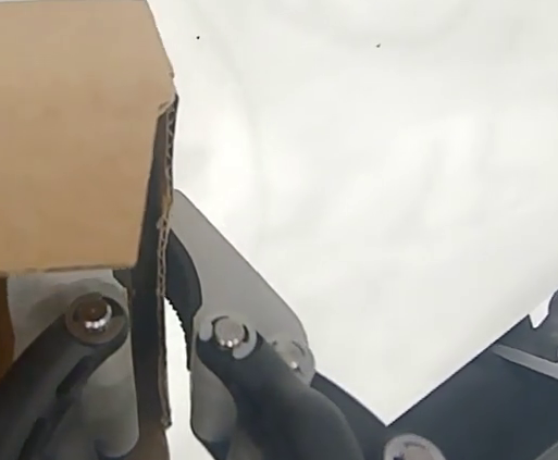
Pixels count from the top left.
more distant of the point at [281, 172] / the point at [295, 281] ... the point at [295, 281]
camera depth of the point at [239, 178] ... 8.1 inches
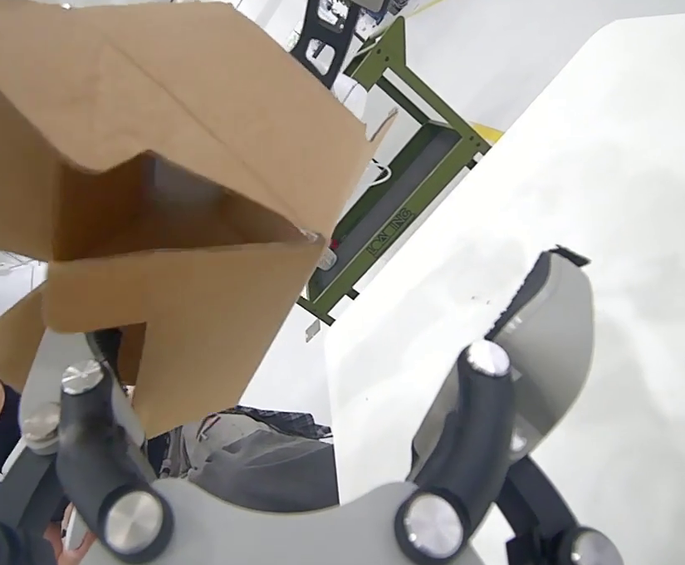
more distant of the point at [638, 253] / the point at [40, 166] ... the point at [638, 253]
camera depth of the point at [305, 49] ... 9.8 inches
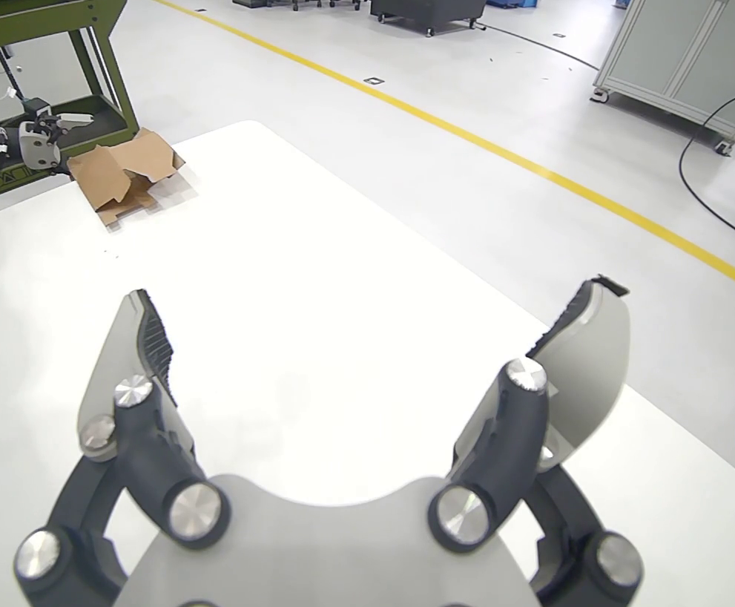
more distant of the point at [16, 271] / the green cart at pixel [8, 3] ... the green cart at pixel [8, 3]
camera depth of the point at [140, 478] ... 2.7 inches
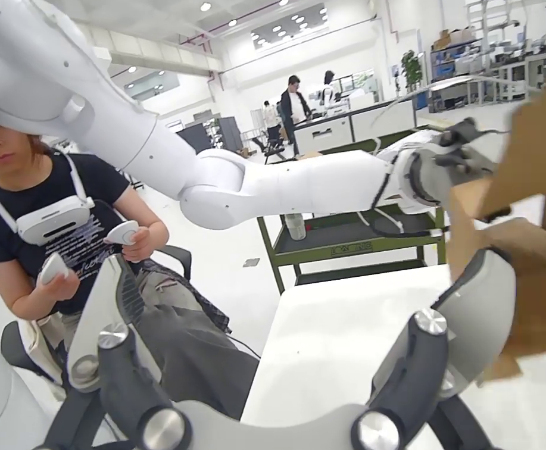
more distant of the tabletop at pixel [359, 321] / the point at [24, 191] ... the point at [24, 191]
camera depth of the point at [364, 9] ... 224.7 inches
